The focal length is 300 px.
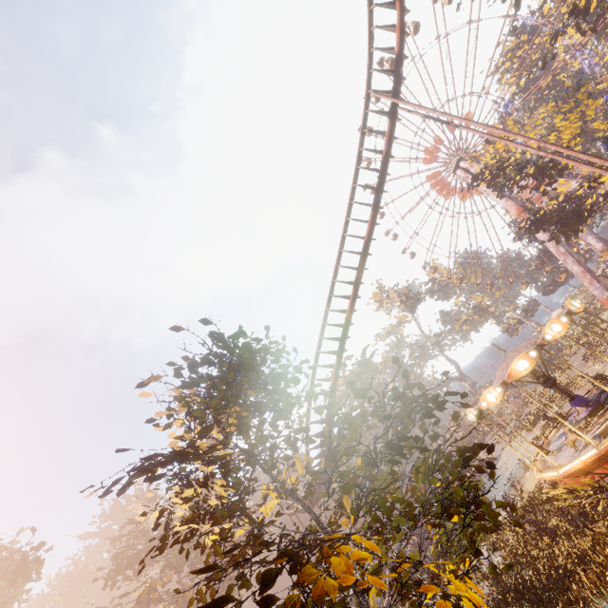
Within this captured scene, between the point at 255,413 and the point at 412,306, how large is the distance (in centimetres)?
6989

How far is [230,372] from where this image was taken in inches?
195

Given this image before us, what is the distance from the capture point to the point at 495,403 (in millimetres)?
13523

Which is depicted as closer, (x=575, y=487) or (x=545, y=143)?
(x=545, y=143)

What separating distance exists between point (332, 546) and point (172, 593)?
122 feet

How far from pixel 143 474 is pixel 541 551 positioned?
1704 centimetres

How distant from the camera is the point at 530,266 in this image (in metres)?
72.5

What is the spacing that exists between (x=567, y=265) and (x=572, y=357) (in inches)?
480

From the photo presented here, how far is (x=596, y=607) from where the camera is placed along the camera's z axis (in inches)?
244

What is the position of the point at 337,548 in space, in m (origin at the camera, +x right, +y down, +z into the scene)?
(0.32, 2.29, 2.85)

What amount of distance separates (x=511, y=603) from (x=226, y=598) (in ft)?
41.8

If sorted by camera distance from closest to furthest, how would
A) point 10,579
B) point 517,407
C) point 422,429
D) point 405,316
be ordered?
point 422,429 < point 10,579 < point 517,407 < point 405,316

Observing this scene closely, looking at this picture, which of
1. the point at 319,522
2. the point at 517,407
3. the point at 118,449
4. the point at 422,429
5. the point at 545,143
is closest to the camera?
the point at 118,449

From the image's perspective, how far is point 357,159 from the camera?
52.9ft

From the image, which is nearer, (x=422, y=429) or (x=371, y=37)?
(x=422, y=429)

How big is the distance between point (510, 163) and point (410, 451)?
3373 cm

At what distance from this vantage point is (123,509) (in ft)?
225

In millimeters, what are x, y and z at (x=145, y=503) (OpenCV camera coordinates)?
(-18926, 23928, 36375)

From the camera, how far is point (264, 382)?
523cm

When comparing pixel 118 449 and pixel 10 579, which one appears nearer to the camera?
pixel 118 449

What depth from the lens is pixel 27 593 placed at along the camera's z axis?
17.4 m

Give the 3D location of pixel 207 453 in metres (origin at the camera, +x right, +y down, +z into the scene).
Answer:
(-1.30, 2.02, 4.11)

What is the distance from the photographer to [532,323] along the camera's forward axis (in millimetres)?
74188
